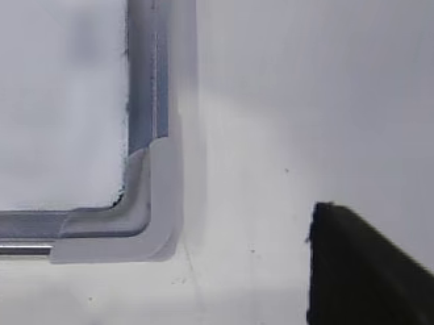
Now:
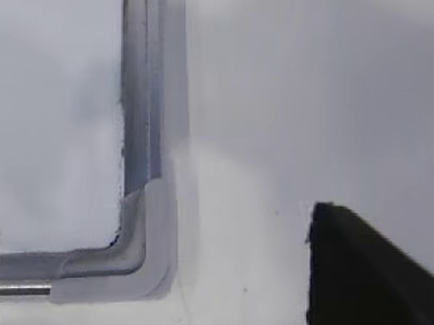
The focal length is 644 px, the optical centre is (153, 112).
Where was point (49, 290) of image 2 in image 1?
[49, 250]
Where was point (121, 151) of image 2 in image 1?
[126, 107]
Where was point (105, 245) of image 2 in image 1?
[108, 204]
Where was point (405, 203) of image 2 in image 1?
[424, 163]
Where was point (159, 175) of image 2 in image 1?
[166, 134]
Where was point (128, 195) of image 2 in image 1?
[132, 153]
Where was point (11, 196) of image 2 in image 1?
[10, 151]
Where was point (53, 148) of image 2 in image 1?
[53, 100]
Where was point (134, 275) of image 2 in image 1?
[139, 237]
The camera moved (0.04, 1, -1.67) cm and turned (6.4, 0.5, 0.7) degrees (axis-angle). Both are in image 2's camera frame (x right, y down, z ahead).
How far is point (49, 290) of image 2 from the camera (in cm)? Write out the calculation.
In image 1: (49, 250)
Lens distortion: small
With the camera's turn undone = (49, 250) rotated by (-6.4, -0.5, -0.7) degrees = (42, 329)
Disparity in y = 329 - 290 = 39 px
Pixels from centre = 329 - 112 = 217 px
Depth = (focal length * move down - pixels from centre * move ahead) / disparity = (644 * 1 - 217 * (-1.67)) / 39 = (644 - (-362.39)) / 39 = 1006.39 / 39 = 25.8 cm
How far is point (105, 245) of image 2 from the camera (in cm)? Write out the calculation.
In image 1: (108, 204)
Lens distortion: small
With the camera's turn undone = (108, 204) rotated by (-6.4, -0.5, -0.7) degrees = (103, 280)
Disparity in y = 280 - 245 = 35 px
Pixels from centre = 280 - 112 = 168 px
Depth = (focal length * move down - pixels from centre * move ahead) / disparity = (644 * 1 - 168 * (-1.67)) / 35 = (644 - (-280.56)) / 35 = 924.56 / 35 = 26.4 cm
